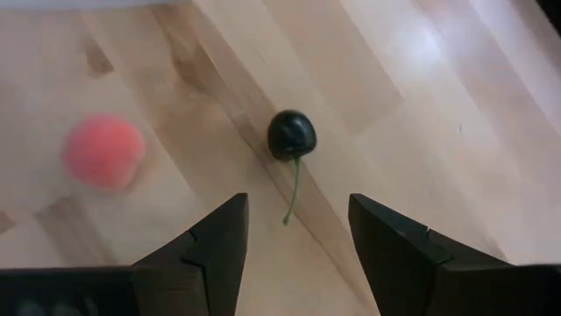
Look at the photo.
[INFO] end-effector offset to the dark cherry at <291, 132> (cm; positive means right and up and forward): -0.5, +1.7, +4.1
